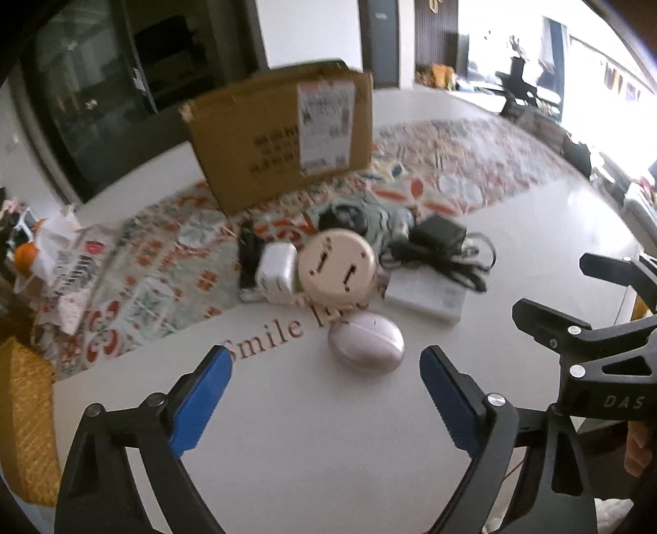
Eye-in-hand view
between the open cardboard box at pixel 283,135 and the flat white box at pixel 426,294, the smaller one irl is the flat white box.
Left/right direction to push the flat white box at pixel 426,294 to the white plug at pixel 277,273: left.
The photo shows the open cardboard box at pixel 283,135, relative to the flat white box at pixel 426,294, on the left.
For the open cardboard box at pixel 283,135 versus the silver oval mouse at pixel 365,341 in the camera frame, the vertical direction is up.
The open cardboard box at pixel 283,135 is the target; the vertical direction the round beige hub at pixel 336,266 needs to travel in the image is up.
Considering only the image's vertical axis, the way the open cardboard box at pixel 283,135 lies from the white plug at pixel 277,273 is up.
